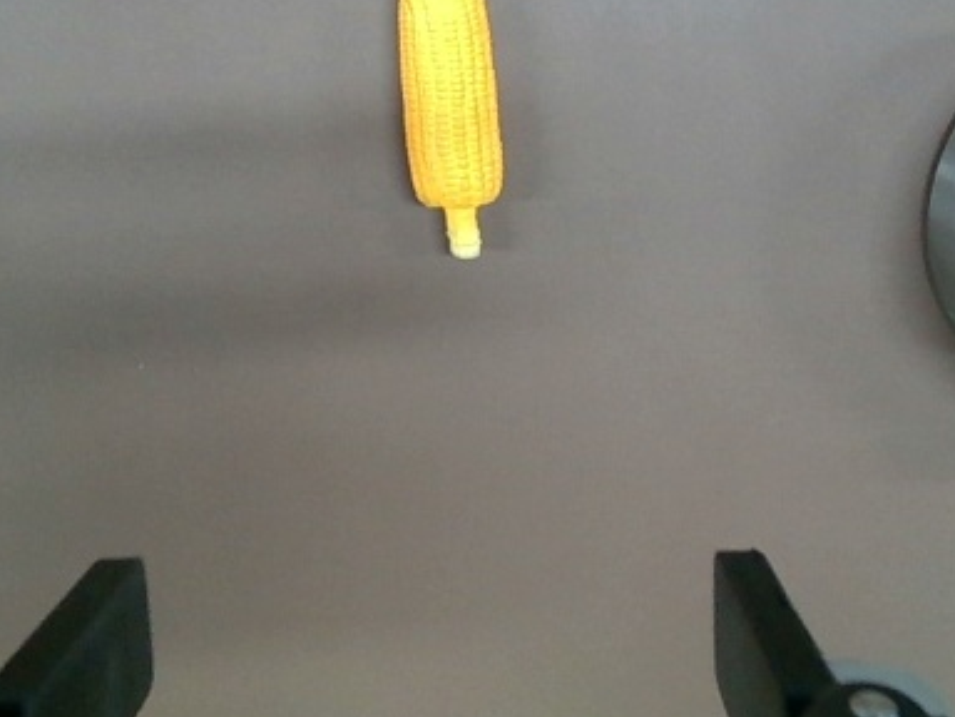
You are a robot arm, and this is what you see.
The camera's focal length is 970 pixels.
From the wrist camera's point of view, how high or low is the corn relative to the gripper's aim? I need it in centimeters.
11.1 up
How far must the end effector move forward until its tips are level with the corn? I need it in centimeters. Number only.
33.9
